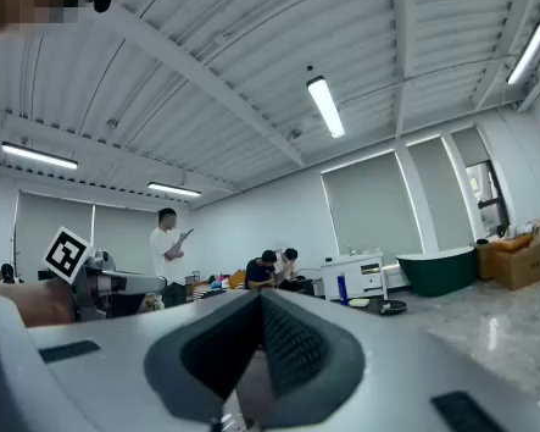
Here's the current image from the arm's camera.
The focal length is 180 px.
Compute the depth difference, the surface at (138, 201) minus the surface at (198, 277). -0.94 m
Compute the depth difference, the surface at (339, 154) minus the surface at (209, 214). -1.86 m
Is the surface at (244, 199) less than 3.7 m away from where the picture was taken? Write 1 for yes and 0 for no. 0
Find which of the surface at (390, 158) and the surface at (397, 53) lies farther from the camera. the surface at (390, 158)
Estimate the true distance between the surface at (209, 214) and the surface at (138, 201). 1.98 m
